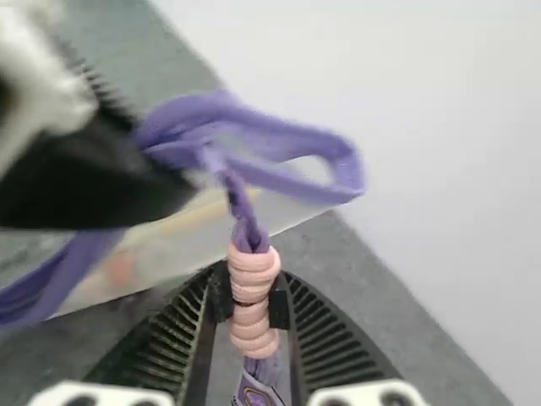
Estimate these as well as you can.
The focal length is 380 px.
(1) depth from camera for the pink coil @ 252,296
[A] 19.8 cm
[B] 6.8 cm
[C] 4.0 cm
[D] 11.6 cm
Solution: [D]
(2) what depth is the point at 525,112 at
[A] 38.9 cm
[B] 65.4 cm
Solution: [A]
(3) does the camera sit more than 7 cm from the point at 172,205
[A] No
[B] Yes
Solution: [B]
